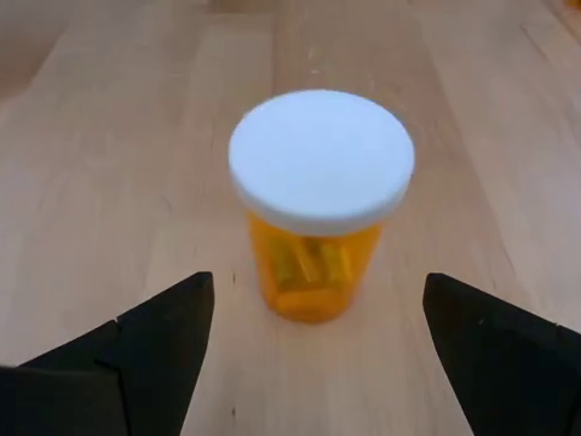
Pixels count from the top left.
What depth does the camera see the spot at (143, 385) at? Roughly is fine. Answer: About 7 centimetres.
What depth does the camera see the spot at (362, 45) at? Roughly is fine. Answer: About 25 centimetres.
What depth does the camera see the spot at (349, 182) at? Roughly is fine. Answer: About 9 centimetres.
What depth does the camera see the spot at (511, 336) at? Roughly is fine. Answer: About 7 centimetres.
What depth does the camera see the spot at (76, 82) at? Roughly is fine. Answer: About 22 centimetres.
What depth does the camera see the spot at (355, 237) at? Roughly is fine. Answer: About 9 centimetres.
